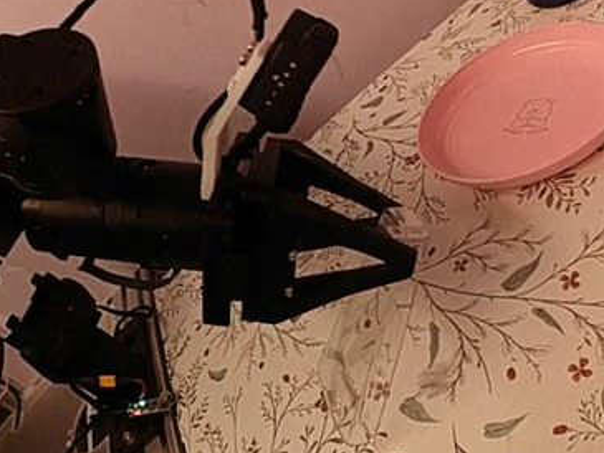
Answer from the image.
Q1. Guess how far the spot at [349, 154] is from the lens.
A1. 58.8 cm

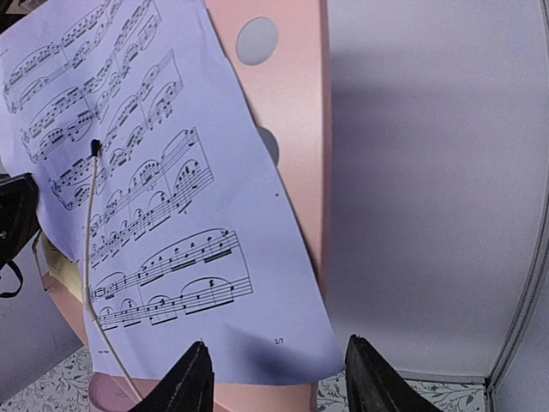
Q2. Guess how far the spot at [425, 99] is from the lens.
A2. 41.9 cm

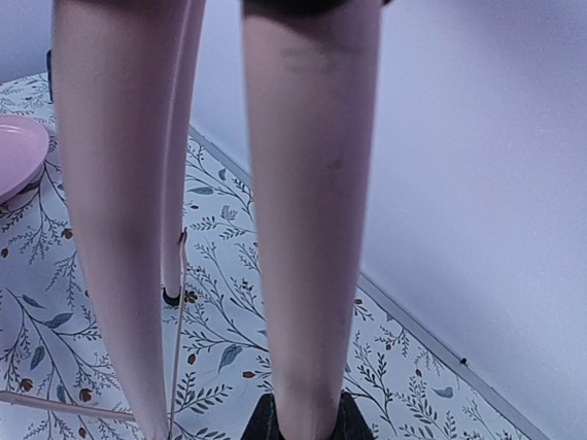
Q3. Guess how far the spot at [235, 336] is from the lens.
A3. 30.3 cm

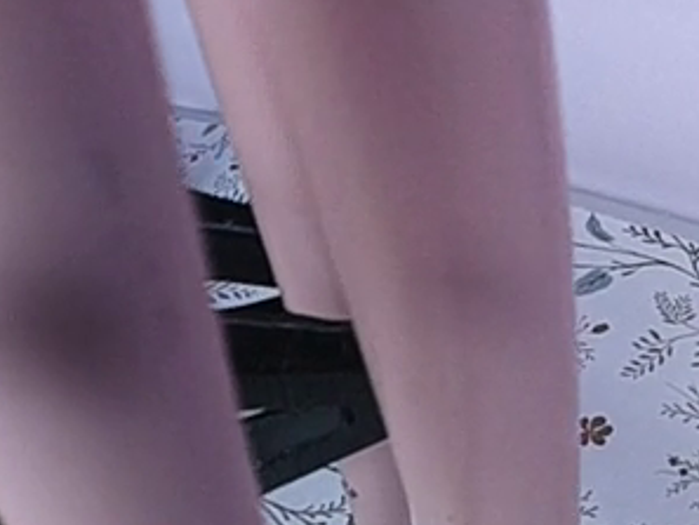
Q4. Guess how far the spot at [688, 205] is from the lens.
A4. 44.5 cm

